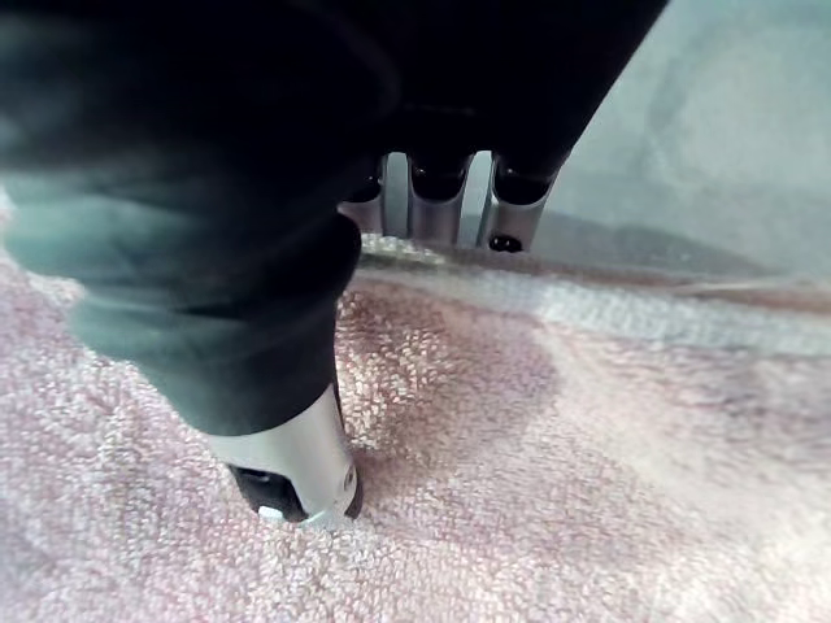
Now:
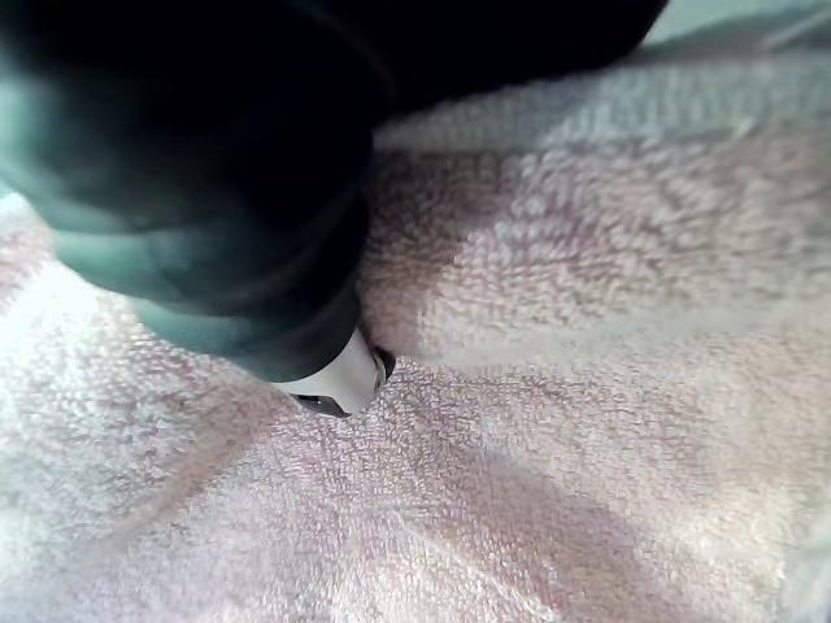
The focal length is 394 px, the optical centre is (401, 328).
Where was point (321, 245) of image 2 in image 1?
moved
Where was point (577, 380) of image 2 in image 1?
out of view
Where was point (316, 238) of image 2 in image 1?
moved
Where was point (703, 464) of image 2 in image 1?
out of view
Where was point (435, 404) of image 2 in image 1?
out of view
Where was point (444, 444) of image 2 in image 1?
out of view
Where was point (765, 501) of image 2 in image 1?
out of view
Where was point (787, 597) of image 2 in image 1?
out of view
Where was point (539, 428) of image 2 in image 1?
out of view
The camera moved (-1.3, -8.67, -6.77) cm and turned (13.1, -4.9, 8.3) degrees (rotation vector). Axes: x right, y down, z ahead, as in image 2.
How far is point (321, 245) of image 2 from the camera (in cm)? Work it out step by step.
Match in image 1: it moved, so can't triangulate
Depth by eye: about 7.7 cm
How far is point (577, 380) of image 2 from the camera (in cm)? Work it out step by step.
Match in image 1: out of view, so can't triangulate
Depth by eye: about 12.5 cm
